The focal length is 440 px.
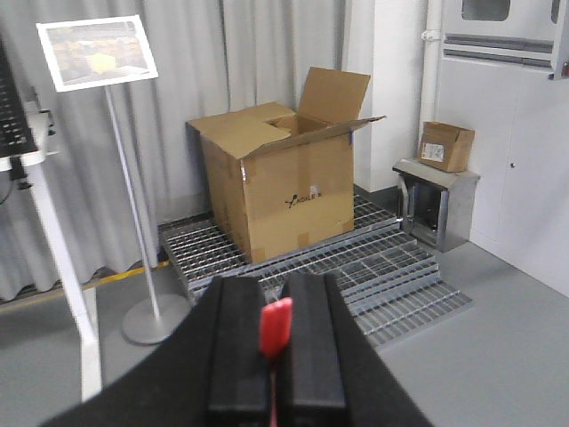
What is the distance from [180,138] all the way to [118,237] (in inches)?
21.16

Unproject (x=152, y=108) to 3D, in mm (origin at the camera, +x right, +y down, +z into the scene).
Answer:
(-543, -382, 1950)

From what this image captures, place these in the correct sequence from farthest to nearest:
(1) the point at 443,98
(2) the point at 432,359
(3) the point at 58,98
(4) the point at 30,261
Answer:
(1) the point at 443,98 > (4) the point at 30,261 > (3) the point at 58,98 > (2) the point at 432,359

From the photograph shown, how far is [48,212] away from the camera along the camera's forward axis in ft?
4.62

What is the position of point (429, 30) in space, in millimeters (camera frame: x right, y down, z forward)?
(720, -761, 2056)

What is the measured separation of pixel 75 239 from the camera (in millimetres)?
1957

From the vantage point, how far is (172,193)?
2.15 meters

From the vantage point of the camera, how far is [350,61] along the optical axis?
86.28 inches

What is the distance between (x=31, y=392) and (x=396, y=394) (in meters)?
1.75

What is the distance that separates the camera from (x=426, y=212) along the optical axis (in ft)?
6.97

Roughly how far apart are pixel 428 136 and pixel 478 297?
2.458 feet

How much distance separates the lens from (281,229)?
1.70 metres

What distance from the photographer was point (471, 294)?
178.0cm

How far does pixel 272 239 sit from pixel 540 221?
1.07 metres

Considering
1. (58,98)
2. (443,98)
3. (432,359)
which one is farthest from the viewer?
(443,98)

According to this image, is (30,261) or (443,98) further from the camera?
(443,98)

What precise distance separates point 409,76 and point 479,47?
438 mm

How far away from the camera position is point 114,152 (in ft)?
6.17

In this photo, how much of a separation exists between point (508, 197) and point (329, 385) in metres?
2.05

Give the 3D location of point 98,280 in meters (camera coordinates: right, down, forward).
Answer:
(-0.813, 0.398, 2.029)

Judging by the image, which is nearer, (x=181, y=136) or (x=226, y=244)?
(x=226, y=244)

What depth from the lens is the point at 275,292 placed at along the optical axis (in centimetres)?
157.7
